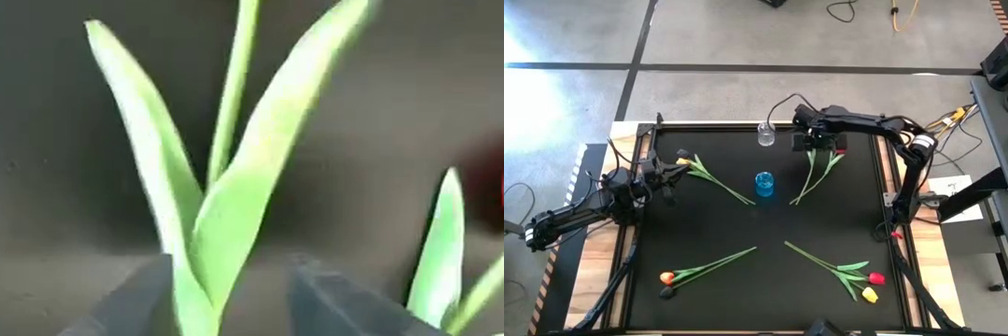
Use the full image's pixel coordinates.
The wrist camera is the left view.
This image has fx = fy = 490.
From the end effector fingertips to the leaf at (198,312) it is 2.4 centimeters.
